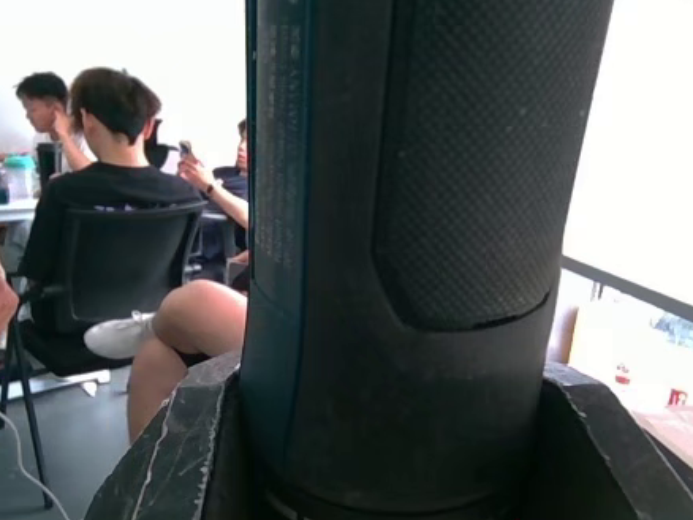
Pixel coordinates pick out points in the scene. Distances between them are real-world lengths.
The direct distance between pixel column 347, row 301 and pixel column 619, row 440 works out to 3 centimeters.
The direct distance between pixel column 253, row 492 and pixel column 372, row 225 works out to 4 centimeters.
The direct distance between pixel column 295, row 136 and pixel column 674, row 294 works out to 116 centimeters.
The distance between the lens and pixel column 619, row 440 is 7 centimeters.
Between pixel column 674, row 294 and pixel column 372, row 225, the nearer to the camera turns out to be pixel column 372, row 225.
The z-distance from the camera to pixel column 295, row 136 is 6 centimeters.
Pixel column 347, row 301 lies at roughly 6 centimeters from the camera.
